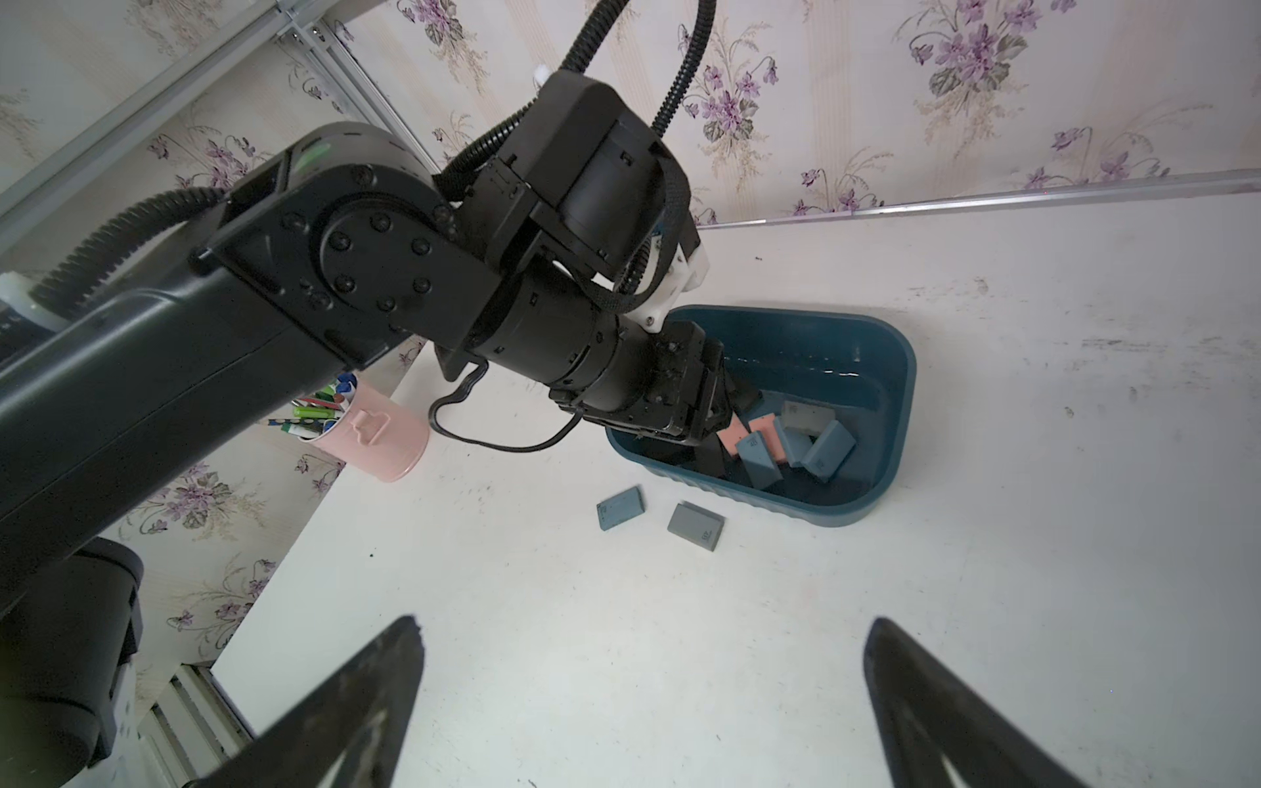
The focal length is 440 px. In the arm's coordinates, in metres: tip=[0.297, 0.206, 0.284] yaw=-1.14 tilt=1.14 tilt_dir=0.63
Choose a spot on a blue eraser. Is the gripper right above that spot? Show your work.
Blue eraser: at (834, 444)
Spot straight below the gripper: (799, 715)
Error right in the image ≈ 0.066 m
Error up in the image ≈ 0.171 m
Image right, in the arm's axes = (cos(yaw), sin(yaw)) = (cos(-1.14), sin(-1.14)) = (0.418, -0.909)
Image up, in the arm's axes = (-sin(yaw), cos(yaw)) = (0.909, 0.418)
Move = error right · image right + error up · image up = 0.066 · (0.418, -0.909) + 0.171 · (0.909, 0.418) = (0.183, 0.011) m
Target = tip + move = (0.297, 0.206) + (0.183, 0.011) = (0.480, 0.217) m
Length of the move = √(0.183² + 0.011²) = 0.183 m
Lined up (within 0.02 m)? 0.183 ≥ 0.02, so no
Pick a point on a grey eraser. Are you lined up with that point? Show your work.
Grey eraser: at (693, 523)
Spot straight below the gripper: (799, 715)
Error right in the image ≈ -0.062 m
Error up in the image ≈ 0.130 m
Image right, in the arm's axes = (cos(yaw), sin(yaw)) = (cos(-1.14), sin(-1.14)) = (0.418, -0.909)
Image up, in the arm's axes = (-sin(yaw), cos(yaw)) = (0.909, 0.418)
Move = error right · image right + error up · image up = -0.062 · (0.418, -0.909) + 0.130 · (0.909, 0.418) = (0.092, 0.111) m
Target = tip + move = (0.297, 0.206) + (0.092, 0.111) = (0.389, 0.317) m
Length of the move = √(0.092² + 0.111²) = 0.144 m
Lined up (within 0.02 m)? 0.144 ≥ 0.02, so no
